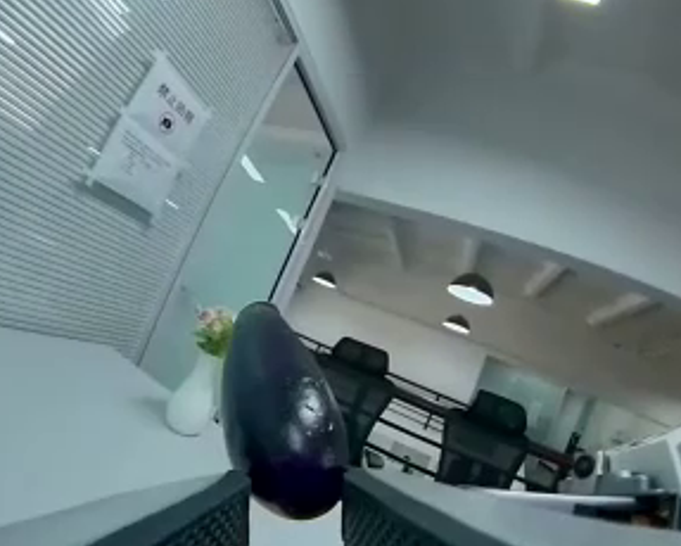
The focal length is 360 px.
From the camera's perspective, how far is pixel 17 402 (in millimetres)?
491

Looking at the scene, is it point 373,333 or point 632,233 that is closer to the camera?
point 632,233

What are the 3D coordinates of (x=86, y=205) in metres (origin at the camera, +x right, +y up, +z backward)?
(-0.797, 0.228, -0.970)

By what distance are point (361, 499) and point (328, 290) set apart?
19.972ft

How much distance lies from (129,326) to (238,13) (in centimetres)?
136.9

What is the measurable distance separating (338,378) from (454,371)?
3868mm

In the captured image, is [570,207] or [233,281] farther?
[570,207]

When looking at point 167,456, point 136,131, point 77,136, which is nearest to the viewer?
point 167,456

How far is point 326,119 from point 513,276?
190.82 inches

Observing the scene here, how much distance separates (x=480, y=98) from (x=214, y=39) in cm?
216.1

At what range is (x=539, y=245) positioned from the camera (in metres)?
2.207

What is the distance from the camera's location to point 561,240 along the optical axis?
2.178 meters

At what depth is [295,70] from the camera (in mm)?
1843

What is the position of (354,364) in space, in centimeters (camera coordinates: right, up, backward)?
(9.1, -55.9, -214.8)

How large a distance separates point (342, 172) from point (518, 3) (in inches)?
69.91

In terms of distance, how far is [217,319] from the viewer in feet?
2.574

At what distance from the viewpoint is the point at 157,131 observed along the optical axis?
1127mm

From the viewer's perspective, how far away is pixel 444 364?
17.990ft

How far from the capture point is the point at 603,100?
93.36 inches

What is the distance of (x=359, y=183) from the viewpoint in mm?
2643

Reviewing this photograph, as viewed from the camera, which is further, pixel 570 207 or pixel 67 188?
pixel 570 207

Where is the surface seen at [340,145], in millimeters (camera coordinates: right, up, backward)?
(8, 930, -2563)

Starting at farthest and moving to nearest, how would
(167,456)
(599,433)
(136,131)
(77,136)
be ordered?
(599,433), (136,131), (77,136), (167,456)
